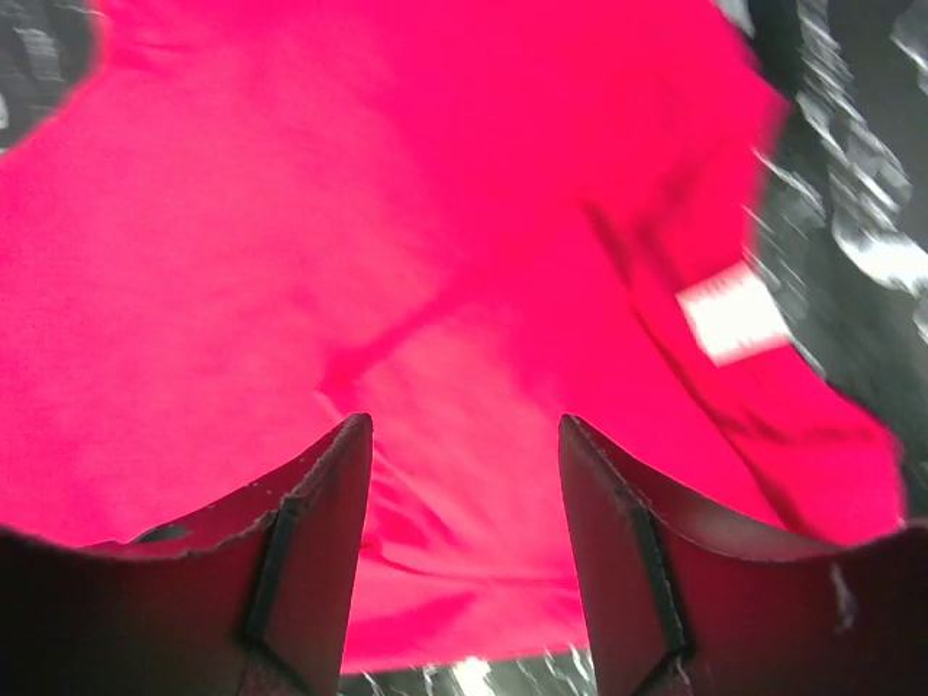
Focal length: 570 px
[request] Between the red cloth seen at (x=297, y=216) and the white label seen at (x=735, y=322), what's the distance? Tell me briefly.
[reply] Best guess: 21.0 cm.
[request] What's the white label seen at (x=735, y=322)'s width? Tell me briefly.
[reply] About 3.4 cm, judging by the image.
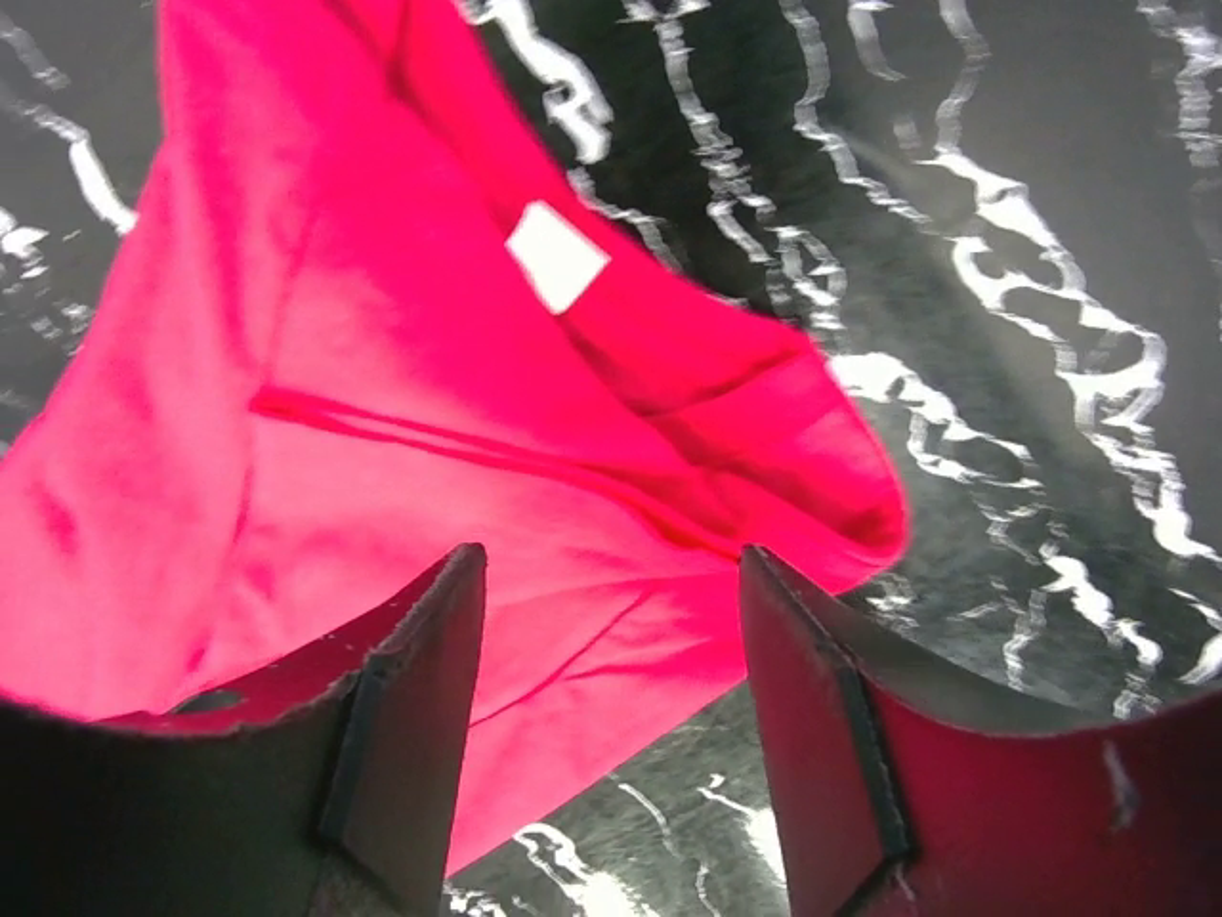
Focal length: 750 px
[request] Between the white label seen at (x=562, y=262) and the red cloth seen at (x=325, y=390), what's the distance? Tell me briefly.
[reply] Best guess: 8.6 cm.
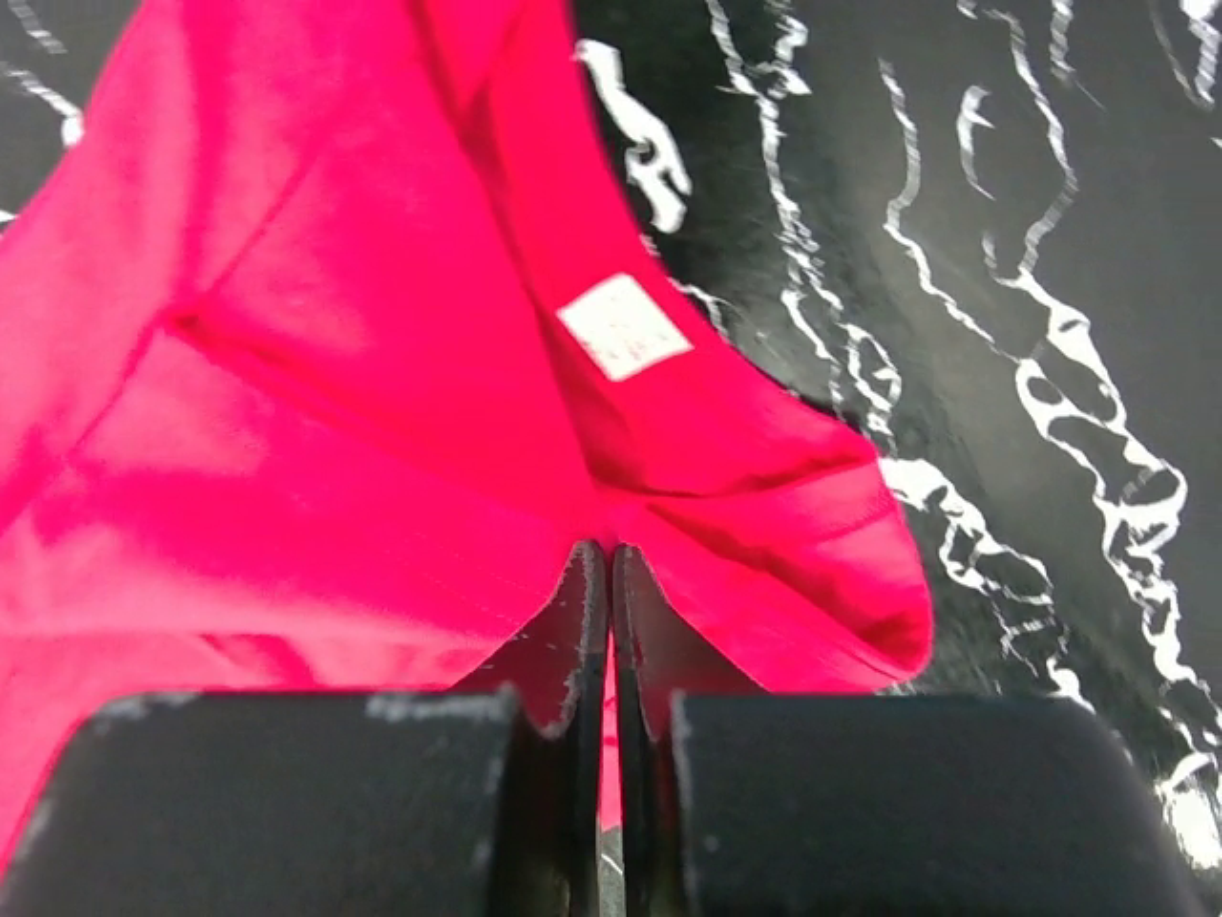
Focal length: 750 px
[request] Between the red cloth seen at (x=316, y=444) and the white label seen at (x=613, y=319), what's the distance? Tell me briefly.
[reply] Best guess: 9.1 cm.
